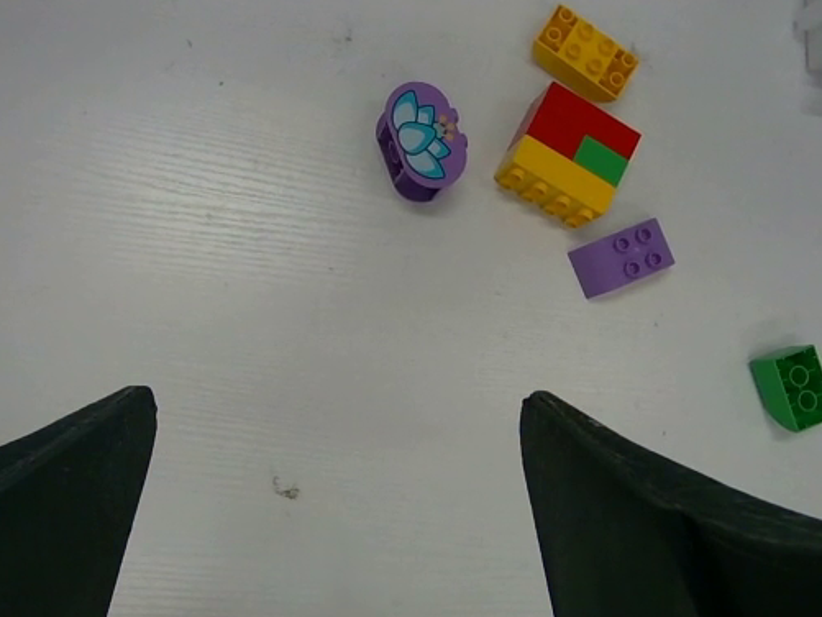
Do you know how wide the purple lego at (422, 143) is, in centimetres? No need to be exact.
4 centimetres
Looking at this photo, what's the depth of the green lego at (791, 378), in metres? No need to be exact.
0.39 metres
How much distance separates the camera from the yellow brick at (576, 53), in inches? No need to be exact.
15 inches
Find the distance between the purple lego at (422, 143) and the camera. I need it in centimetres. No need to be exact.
36 centimetres
